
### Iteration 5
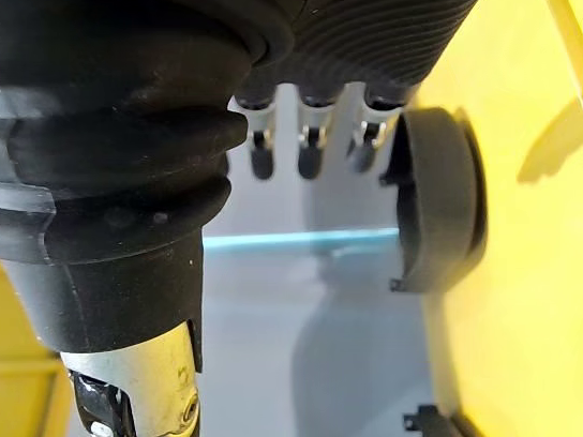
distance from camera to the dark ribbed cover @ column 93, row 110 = 0.046 m

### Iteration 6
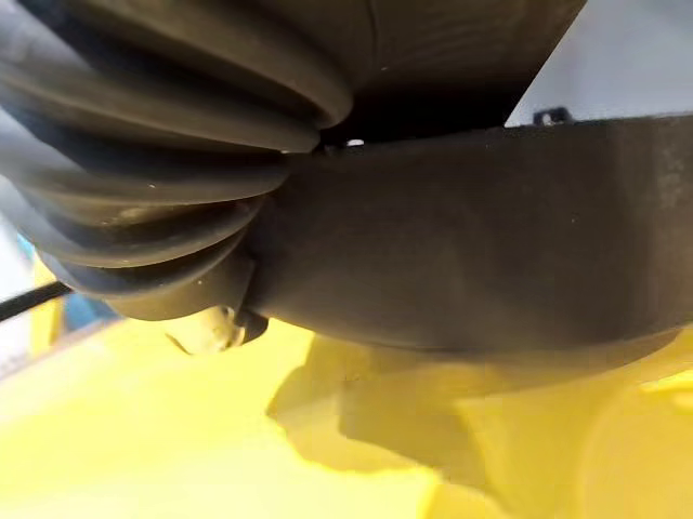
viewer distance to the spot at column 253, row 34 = 0.041 m
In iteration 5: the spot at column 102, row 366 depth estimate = 0.073 m
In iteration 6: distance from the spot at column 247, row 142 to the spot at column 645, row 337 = 0.127 m
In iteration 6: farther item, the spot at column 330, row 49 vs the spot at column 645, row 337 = the spot at column 645, row 337
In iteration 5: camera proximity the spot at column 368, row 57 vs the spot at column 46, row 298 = the spot at column 46, row 298
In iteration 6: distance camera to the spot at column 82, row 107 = 0.037 m
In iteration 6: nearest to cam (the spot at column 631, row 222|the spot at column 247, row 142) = the spot at column 247, row 142
